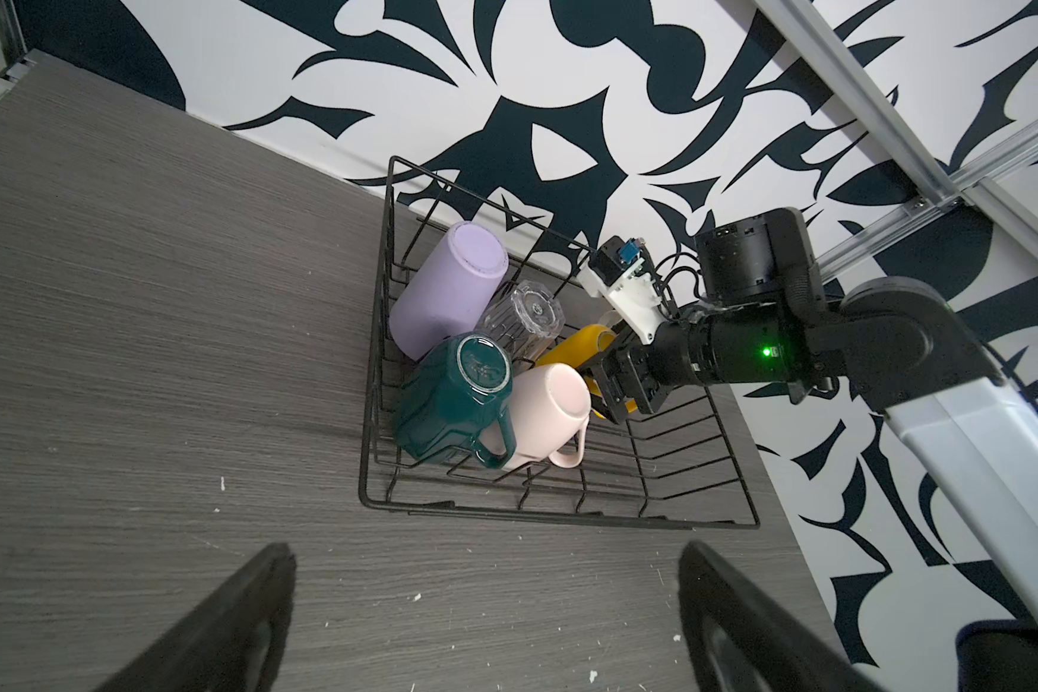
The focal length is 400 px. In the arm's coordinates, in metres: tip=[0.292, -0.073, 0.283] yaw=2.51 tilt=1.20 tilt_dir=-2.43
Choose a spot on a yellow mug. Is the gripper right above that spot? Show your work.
Yellow mug: at (592, 337)
Going straight down, the gripper lands at: (287, 645)
Error right in the image ≈ 0.219 m
Error up in the image ≈ 0.248 m
Image right, in the arm's axes = (cos(yaw), sin(yaw)) = (cos(2.51), sin(2.51)) = (-0.807, 0.590)
Image up, in the arm's axes = (-sin(yaw), cos(yaw)) = (-0.590, -0.807)
Move = error right × image right + error up × image up = 0.219 × (-0.807, 0.590) + 0.248 × (-0.590, -0.807) = (-0.323, -0.071) m
New position = tip + move = (0.292, -0.073) + (-0.323, -0.071) = (-0.031, -0.144) m
Distance to move = √((-0.323)² + (-0.071)²) = 0.331 m
Lined up (within 0.02 m)? 0.331 ≥ 0.02, so no
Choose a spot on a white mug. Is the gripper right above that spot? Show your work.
White mug: at (548, 404)
Going straight down, the gripper lands at: (287, 645)
Error right in the image ≈ 0.149 m
Error up in the image ≈ 0.154 m
Image right, in the arm's axes = (cos(yaw), sin(yaw)) = (cos(2.51), sin(2.51)) = (-0.807, 0.590)
Image up, in the arm's axes = (-sin(yaw), cos(yaw)) = (-0.590, -0.807)
Move = error right × image right + error up × image up = 0.149 × (-0.807, 0.590) + 0.154 × (-0.590, -0.807) = (-0.211, -0.036) m
New position = tip + move = (0.292, -0.073) + (-0.211, -0.036) = (0.081, -0.109) m
Distance to move = √((-0.211)² + (-0.036)²) = 0.214 m
Lined up (within 0.02 m)? 0.214 ≥ 0.02, so no
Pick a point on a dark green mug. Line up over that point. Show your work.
Dark green mug: at (458, 389)
Going straight down, the gripper lands at: (287, 645)
Error right in the image ≈ 0.059 m
Error up in the image ≈ 0.138 m
Image right, in the arm's axes = (cos(yaw), sin(yaw)) = (cos(2.51), sin(2.51)) = (-0.807, 0.590)
Image up, in the arm's axes = (-sin(yaw), cos(yaw)) = (-0.590, -0.807)
Move = error right × image right + error up × image up = 0.059 × (-0.807, 0.590) + 0.138 × (-0.590, -0.807) = (-0.129, -0.077) m
New position = tip + move = (0.292, -0.073) + (-0.129, -0.077) = (0.163, -0.150) m
Distance to move = √((-0.129)² + (-0.077)²) = 0.150 m
Lined up before moving (within 0.02 m)? 0.150 ≥ 0.02, so no
